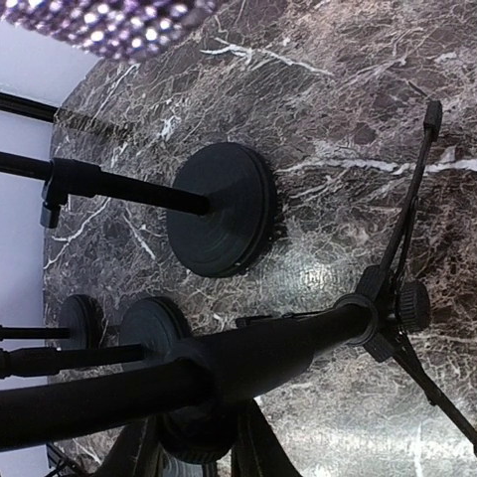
Tell me the gap between the fingertips and the stand seen at (221, 204).
1: 13 centimeters
2: 9 centimeters
3: 19 centimeters
4: 26 centimeters
3
